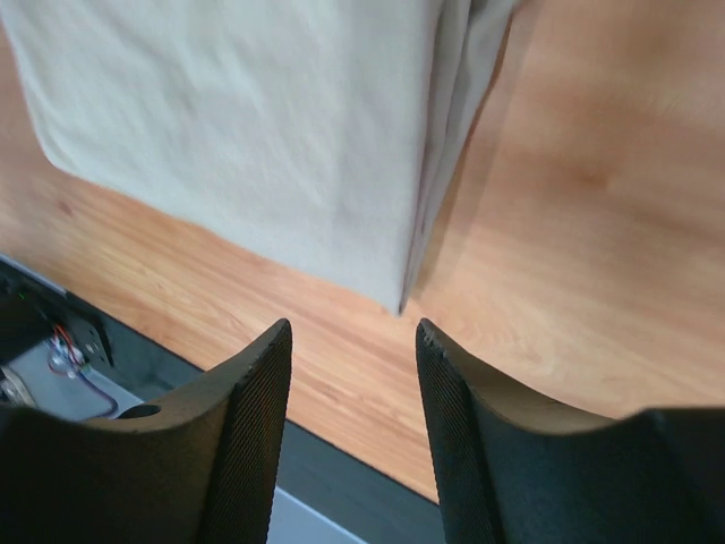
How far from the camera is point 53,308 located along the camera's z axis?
1.481 feet

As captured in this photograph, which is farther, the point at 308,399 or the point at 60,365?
the point at 60,365

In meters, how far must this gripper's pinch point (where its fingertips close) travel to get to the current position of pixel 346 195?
0.057

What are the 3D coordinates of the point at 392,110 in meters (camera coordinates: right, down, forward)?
(0.012, -0.053, 0.146)

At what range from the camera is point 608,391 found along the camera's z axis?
0.650 ft

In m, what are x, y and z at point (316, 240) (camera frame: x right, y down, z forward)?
(-0.018, -0.013, 0.198)

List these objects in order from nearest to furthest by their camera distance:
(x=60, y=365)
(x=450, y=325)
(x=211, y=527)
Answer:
(x=211, y=527) → (x=450, y=325) → (x=60, y=365)

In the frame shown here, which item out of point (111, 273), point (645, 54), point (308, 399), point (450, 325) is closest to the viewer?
point (645, 54)

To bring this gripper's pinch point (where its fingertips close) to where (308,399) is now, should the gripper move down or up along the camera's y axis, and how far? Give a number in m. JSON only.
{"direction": "down", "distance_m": 0.076}

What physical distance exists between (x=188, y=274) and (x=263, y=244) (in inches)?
5.06

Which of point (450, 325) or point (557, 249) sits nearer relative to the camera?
point (557, 249)

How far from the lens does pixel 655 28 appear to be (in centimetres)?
12.6

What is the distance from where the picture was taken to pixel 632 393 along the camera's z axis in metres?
0.193

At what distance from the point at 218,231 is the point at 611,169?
0.577 ft

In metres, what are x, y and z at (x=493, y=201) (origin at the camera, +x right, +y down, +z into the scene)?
(0.055, -0.028, 0.178)

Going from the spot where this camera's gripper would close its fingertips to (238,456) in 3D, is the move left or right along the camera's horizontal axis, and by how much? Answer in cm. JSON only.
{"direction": "left", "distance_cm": 2.1}

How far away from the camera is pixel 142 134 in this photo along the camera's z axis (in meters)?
0.218

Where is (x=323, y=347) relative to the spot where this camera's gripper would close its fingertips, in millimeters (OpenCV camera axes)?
(-21, 29, 134)

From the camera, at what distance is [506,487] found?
0.062 m

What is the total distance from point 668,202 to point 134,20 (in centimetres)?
22.6

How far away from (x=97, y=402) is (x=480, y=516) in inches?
24.11

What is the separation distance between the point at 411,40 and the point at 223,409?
116 mm

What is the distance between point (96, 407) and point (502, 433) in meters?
0.641

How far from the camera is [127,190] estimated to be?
246mm

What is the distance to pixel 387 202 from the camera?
16.8 centimetres

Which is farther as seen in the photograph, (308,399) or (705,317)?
(308,399)

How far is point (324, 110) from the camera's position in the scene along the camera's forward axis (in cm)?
16.2
